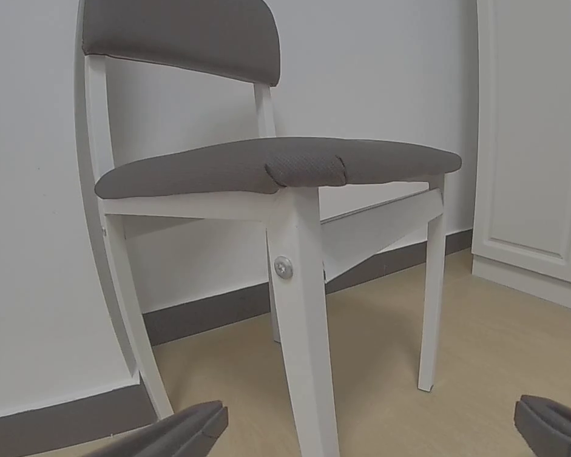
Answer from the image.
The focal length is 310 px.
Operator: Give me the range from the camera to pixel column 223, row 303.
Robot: 84.3 cm
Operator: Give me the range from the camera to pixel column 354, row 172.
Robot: 17.5 cm
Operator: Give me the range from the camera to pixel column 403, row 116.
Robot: 99.2 cm
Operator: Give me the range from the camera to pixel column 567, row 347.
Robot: 51.5 cm
